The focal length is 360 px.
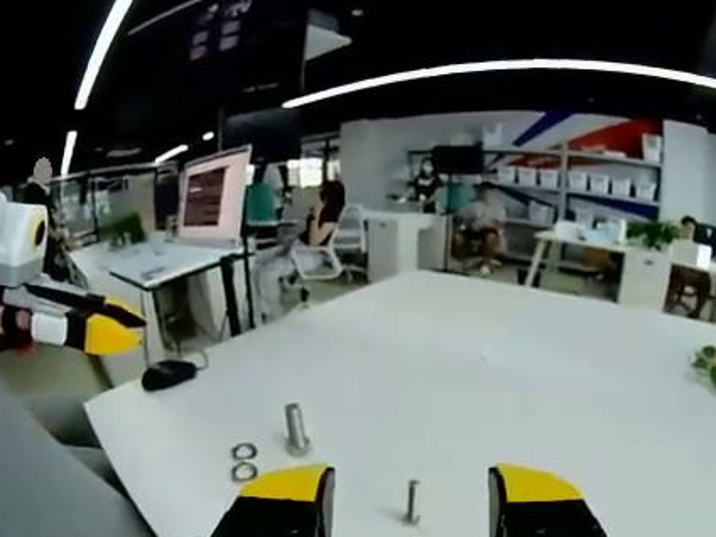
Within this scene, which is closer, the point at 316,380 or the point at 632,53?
the point at 316,380

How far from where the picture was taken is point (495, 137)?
509.3 cm

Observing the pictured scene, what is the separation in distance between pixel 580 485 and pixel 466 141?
19.088ft

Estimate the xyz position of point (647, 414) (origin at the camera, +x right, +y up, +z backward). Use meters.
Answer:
(0.445, -0.214, -0.382)

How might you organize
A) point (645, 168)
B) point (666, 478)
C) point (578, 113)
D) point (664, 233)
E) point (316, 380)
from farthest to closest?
1. point (578, 113)
2. point (645, 168)
3. point (664, 233)
4. point (316, 380)
5. point (666, 478)

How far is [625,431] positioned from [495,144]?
552.9cm

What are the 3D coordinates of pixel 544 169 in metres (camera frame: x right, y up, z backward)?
(2.684, 1.535, -4.623)

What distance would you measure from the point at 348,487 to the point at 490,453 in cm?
17.6

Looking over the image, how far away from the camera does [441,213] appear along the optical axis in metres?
4.276

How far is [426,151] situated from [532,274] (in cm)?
357.4

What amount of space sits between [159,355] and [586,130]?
18.690ft

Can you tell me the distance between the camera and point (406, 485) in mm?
329

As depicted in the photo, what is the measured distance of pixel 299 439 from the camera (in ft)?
1.257

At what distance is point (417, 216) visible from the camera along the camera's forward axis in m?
3.872

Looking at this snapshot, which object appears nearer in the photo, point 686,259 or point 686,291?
point 686,259

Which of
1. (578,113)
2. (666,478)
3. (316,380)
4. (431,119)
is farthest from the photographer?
(431,119)

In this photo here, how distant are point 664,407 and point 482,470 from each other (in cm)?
36.0

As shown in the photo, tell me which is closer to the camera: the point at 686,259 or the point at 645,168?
the point at 686,259

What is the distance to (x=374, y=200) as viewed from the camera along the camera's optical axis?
6424 mm

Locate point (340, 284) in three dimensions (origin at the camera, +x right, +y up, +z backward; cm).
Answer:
(-18.1, -16.3, -367.8)

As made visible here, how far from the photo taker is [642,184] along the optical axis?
3650 mm

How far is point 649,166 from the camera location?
357.6 centimetres

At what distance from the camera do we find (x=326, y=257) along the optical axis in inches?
105.56
